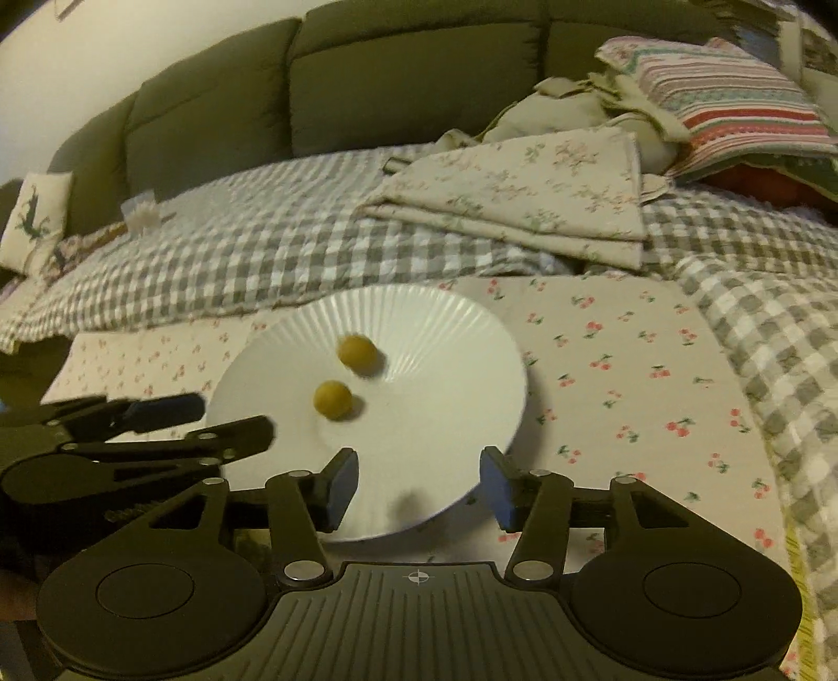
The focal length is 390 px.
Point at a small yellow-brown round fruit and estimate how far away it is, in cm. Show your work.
Location: (333, 398)
Opposite edges: (316, 389), (351, 410)
Size in pixels = sqrt((351 - 316)**2 + (410 - 389)**2) = 41 px
Physical size ~ 2.8 cm
Depth = focal length * physical size / size in pixels = 390 * 2.8 / 41 = 26.6 cm
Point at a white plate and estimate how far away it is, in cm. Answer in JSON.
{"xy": [449, 396], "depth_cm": 25.9}
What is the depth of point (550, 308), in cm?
30.8
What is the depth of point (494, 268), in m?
0.334
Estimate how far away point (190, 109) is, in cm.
75.1
